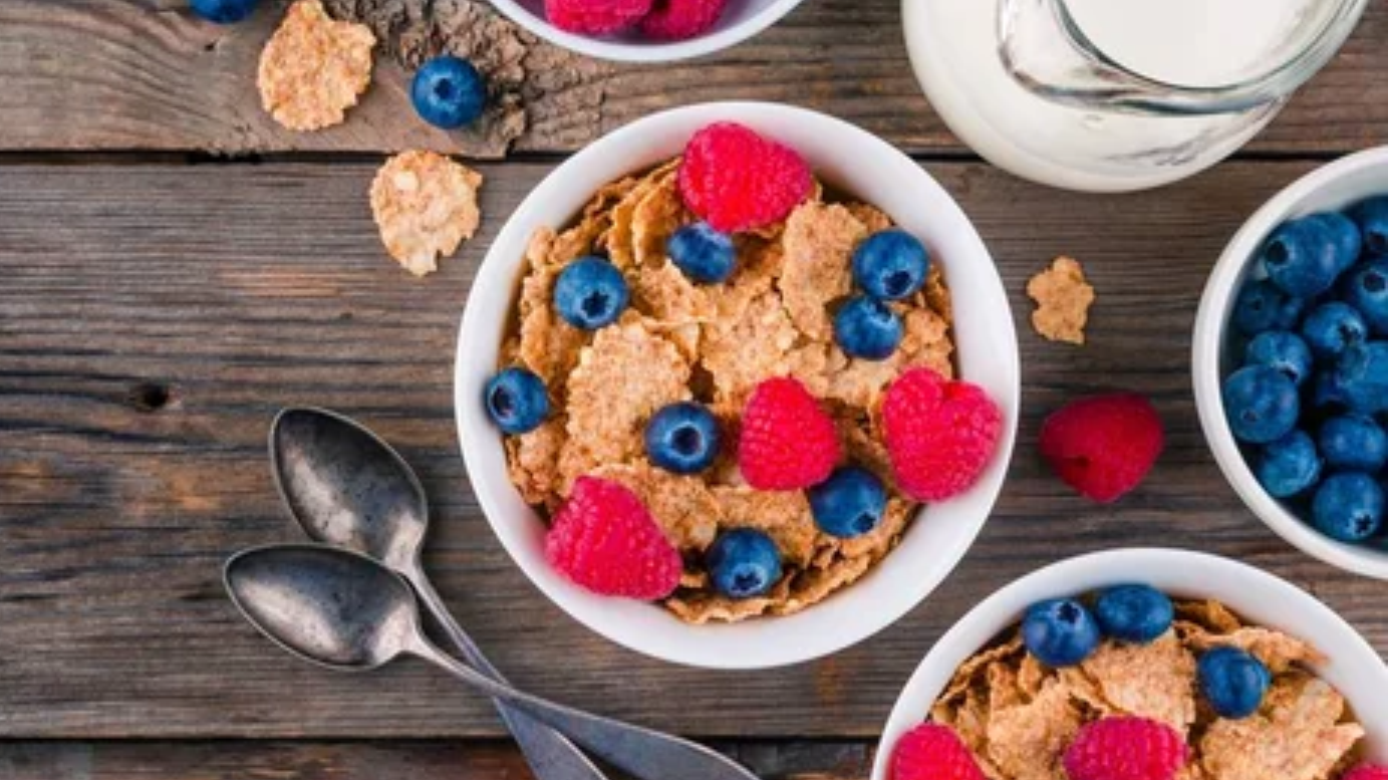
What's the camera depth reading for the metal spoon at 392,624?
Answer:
634 mm
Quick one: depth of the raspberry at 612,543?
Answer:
576 mm
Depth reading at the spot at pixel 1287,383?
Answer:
593 mm
